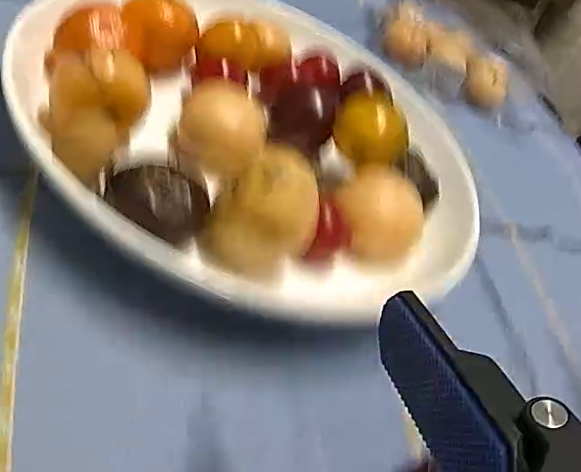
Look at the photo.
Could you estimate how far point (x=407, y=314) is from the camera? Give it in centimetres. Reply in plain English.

From the viewpoint of this photo, point (x=407, y=314) is 11 cm away.

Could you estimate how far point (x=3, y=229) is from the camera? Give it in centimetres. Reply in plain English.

From the viewpoint of this photo, point (x=3, y=229) is 19 cm away.

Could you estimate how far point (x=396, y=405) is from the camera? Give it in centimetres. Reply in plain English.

From the viewpoint of this photo, point (x=396, y=405) is 23 cm away.

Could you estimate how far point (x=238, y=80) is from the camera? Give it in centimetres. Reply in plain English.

From the viewpoint of this photo, point (x=238, y=80) is 28 cm away.

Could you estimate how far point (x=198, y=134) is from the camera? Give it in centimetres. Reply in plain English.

From the viewpoint of this photo, point (x=198, y=134) is 24 cm away.

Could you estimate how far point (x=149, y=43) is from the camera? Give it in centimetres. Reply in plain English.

From the viewpoint of this photo, point (x=149, y=43) is 27 cm away.

